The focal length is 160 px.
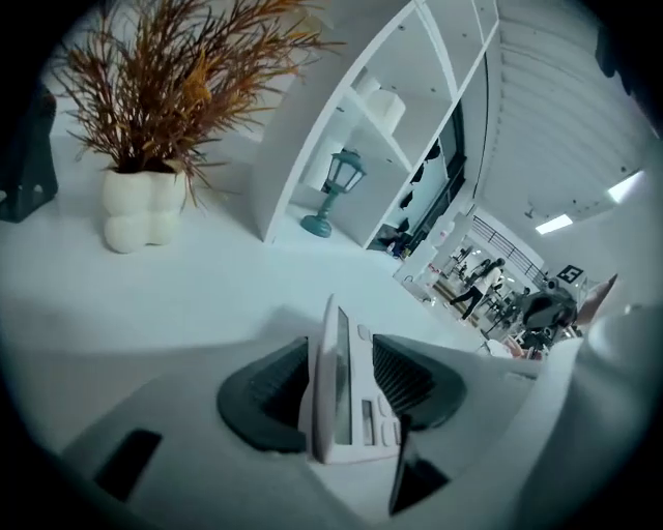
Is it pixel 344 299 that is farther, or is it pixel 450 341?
pixel 450 341

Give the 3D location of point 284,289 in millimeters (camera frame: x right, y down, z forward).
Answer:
(-58, 31, 174)

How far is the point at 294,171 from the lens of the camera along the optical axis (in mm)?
187

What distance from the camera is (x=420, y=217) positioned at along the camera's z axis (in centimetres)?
262.8

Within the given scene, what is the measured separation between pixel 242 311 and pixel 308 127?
22.7 centimetres

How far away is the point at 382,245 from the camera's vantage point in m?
2.334

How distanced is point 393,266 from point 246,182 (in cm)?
216.3

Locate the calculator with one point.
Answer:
(339,399)

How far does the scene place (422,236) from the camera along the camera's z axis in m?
2.922

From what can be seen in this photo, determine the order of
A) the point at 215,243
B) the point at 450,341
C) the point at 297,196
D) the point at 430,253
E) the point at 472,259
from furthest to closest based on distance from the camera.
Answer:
the point at 472,259 → the point at 430,253 → the point at 297,196 → the point at 450,341 → the point at 215,243

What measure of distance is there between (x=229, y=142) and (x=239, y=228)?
0.256 metres

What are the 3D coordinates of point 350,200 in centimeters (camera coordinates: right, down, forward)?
(4.7, -19.0, 45.2)

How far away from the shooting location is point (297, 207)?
1.440ft

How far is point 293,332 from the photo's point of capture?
0.137 metres

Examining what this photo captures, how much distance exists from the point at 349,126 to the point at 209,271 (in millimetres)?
345

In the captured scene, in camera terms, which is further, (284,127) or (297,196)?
(297,196)

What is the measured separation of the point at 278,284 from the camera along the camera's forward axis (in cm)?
17.4

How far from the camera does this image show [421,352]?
62 millimetres
